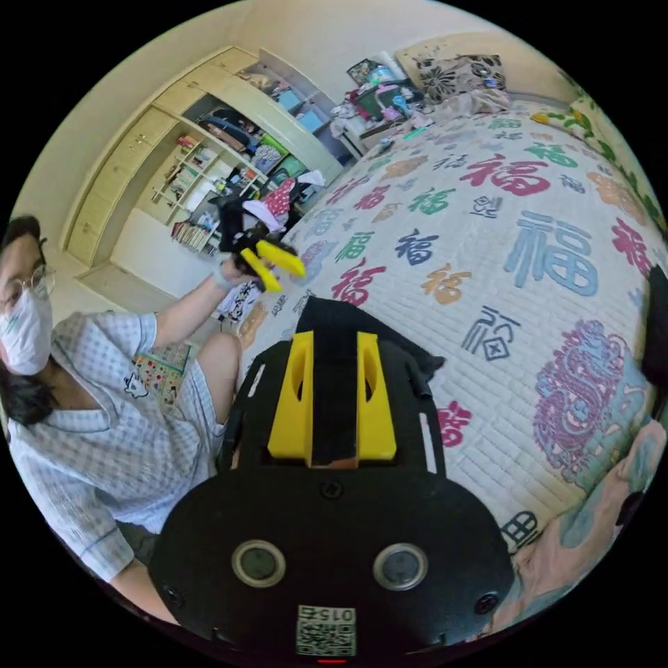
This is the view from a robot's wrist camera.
Find the real distance, not the image one, between the point at (442, 364) and the point at (379, 241). Measure in centimetres. Just the number.

29.2

Out of the point at (426, 282) and the point at (442, 364), which is closer in?

point at (442, 364)

Looking at this photo, what's the depth of the point at (310, 202), in centimetres? Just the number.

209.8

So how far is the point at (247, 505) from the point at (206, 391), in centimetres? Just the number.

62.7

Which sits in front relative to the camera, the point at (379, 241) or the point at (247, 505)?

point at (247, 505)

Depth estimate for the point at (181, 351), please. Measure in centimetres. Just the number.

173.9

